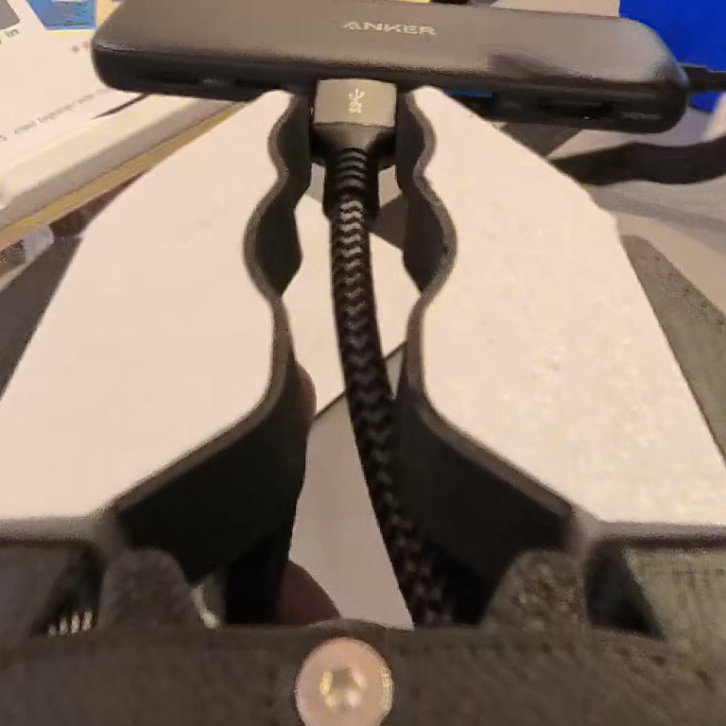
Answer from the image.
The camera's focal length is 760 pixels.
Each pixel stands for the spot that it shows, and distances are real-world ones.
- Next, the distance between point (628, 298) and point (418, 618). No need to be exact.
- It's about 4 cm.
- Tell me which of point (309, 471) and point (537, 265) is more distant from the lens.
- Farther: point (309, 471)
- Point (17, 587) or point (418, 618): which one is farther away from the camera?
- Point (418, 618).
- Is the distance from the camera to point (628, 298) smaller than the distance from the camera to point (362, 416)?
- yes
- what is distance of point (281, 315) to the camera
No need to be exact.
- 8 cm.
